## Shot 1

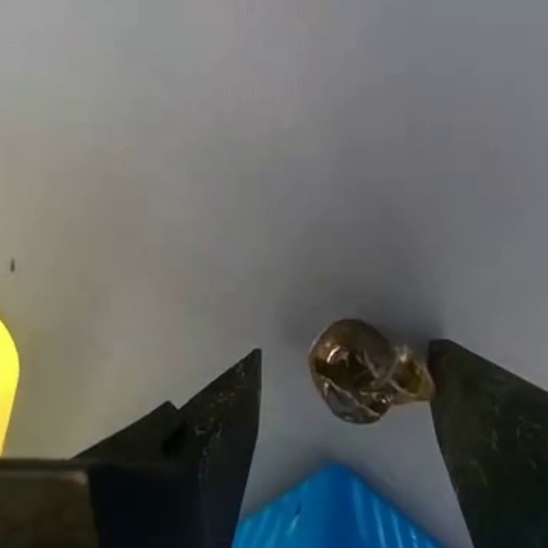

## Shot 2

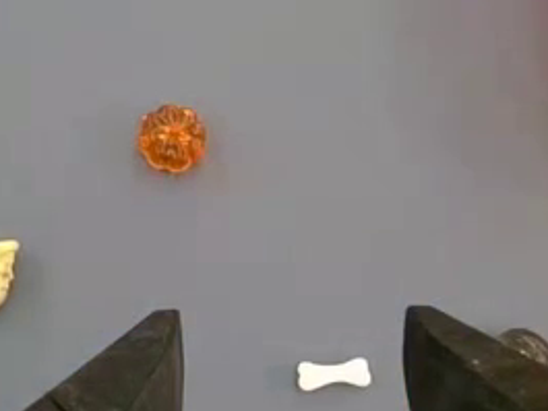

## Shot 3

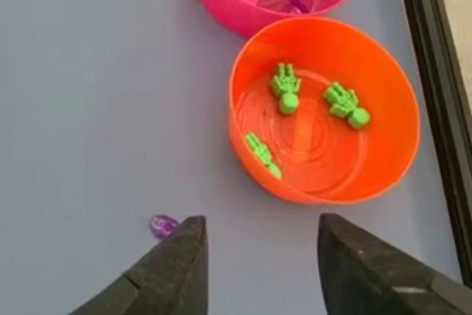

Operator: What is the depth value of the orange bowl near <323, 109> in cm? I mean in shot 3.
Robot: It's about 31.3 cm away.
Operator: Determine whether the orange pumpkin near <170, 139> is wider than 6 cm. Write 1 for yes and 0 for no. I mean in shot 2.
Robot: 0
